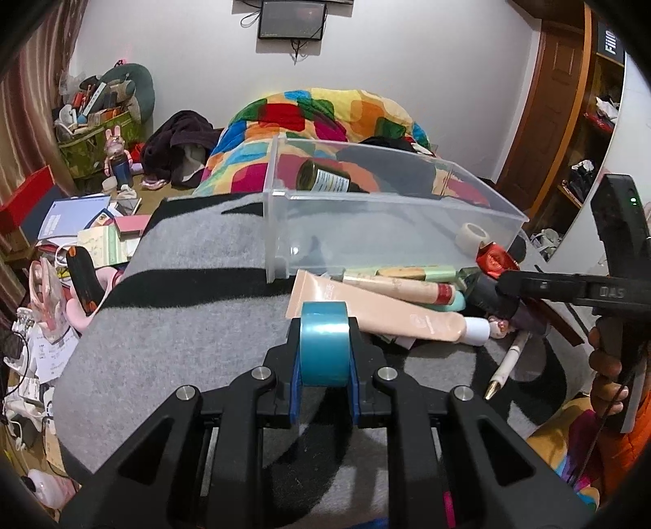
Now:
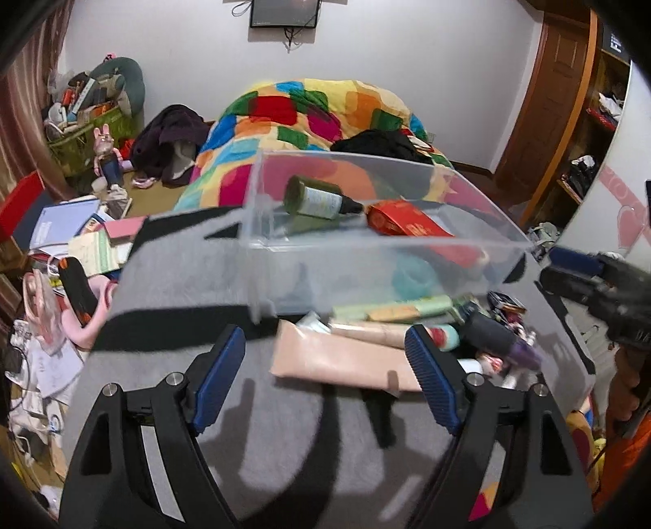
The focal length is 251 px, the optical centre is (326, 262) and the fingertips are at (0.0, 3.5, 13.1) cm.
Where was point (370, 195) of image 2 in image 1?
[375, 189]
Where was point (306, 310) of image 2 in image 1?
[319, 272]
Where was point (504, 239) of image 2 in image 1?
[501, 212]
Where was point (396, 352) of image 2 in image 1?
[406, 304]
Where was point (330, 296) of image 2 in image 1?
[342, 258]
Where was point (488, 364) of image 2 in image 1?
[496, 325]
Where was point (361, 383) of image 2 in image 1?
[375, 327]
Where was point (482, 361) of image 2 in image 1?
[490, 322]
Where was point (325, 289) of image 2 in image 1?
[337, 253]
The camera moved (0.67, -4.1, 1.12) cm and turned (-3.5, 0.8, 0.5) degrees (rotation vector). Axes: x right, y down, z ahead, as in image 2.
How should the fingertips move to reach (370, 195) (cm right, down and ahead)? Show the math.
Same point in image 1: (375, 189)
Lens distortion: too large to triangulate
Depth ≈ 30.2 cm
Right of the camera ≈ 5.5 cm
Down from the camera ≈ -8.4 cm
From the fingertips = (right, down, depth) - fingertips = (5.5, -8.4, 30.2) - (0.0, 3.5, 13.1) = (5.5, -11.9, 17.1) cm
Would the fingertips close on that exact spot? no
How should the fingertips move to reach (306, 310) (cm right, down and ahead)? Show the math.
Same point in image 1: (319, 272)
Lens distortion: small
With the camera's turn undone = (319, 272) rotated by (3.5, -0.8, -0.5) degrees = (316, 257)
Shift in y = 257 - 310 = -53 px
Pixels from centre = 257 - 262 = -5 px
Depth = (focal length * move down - pixels from centre * move ahead) / shift = (251 * (-4.1) - (-5) * 1.12) / (-53) = (-1029.1 - (-5.6)) / (-53) = -1023.5 / (-53) = 19.3 cm
Right of the camera = (x - centre x) * depth / focal length = (306 - 326) * 19.3 / 251 = -1.5 cm
Down from the camera = (y - centre y) * depth / focal length = (310 - 262) * 19.3 / 251 = 3.7 cm
From the fingertips = (right, down, depth) - fingertips = (-1.5, 3.7, 19.3) - (0.0, 3.5, 13.1) = (-1.5, 0.2, 6.2) cm
Would the fingertips close on that exact spot? no
